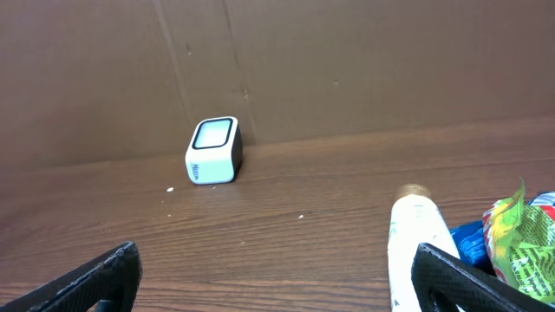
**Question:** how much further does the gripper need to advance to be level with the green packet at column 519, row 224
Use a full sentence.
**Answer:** Projected onto the approach axis, the distance from the fingertips to the green packet at column 519, row 224 comes to 4.4 in.

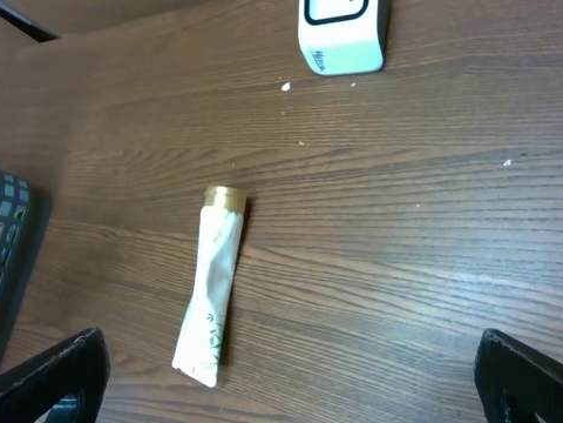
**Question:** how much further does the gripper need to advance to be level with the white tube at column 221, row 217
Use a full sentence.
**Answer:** Projected onto the approach axis, the distance from the fingertips to the white tube at column 221, row 217 comes to 12.1 in.

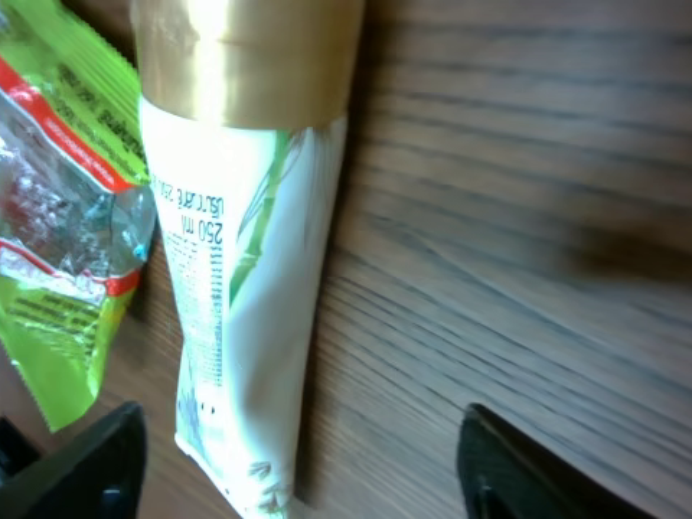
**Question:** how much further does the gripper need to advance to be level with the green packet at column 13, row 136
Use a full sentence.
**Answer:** Projected onto the approach axis, the distance from the fingertips to the green packet at column 13, row 136 comes to 3.9 in.

